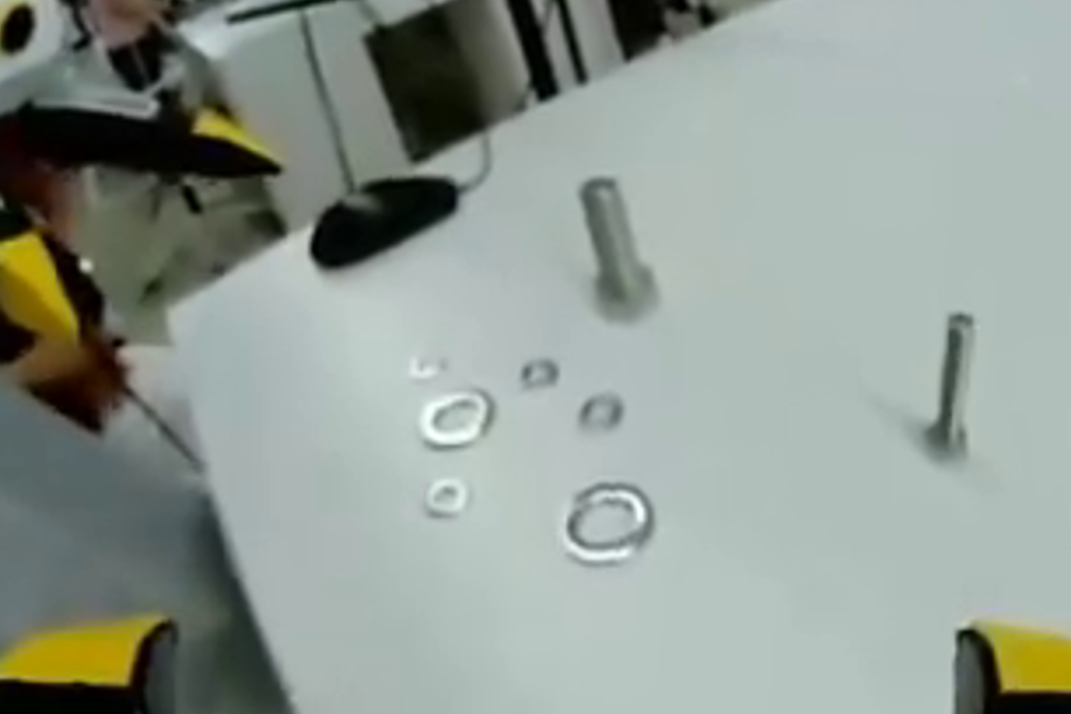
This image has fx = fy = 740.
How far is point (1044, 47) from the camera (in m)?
0.495
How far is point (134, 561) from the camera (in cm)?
28.0
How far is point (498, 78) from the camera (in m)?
2.178
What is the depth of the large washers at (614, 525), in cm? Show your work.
True span ~ 3.3 cm
Edges: (565, 525), (652, 525)
Apparent span = 652 - 565 = 87 px
Distance from the camera = focal length * true span / apparent span = 740 * 3.3 / 87 = 28.1 cm
